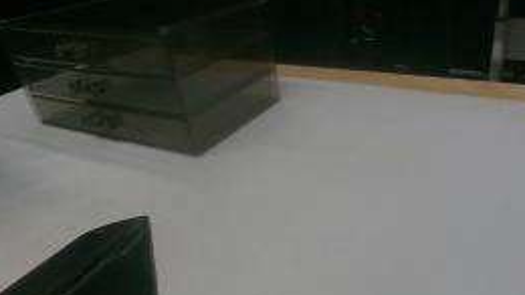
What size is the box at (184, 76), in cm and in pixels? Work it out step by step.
True size ≈ 26.1 cm
Endpoints: (19, 76), (275, 76)
Size in pixels = 275 - 19 = 256 px
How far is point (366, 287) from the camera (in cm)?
23.6
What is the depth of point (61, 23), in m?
0.445
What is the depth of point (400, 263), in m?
0.248
